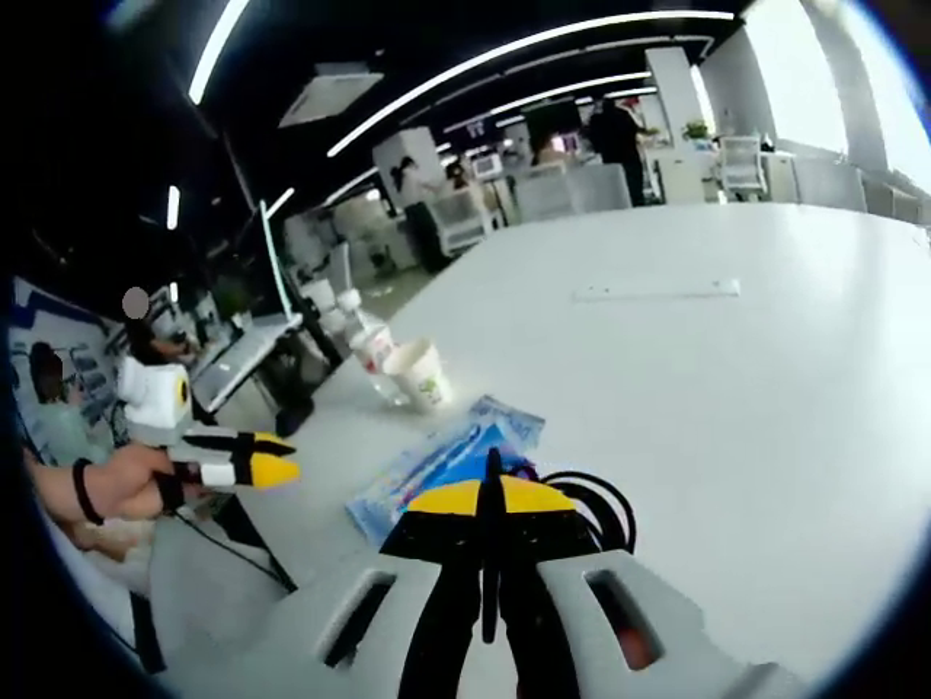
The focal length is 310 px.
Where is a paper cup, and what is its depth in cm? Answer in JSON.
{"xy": [415, 367], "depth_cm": 36.1}
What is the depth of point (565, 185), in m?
1.014
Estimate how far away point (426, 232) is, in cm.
349.6
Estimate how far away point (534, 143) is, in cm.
232.7
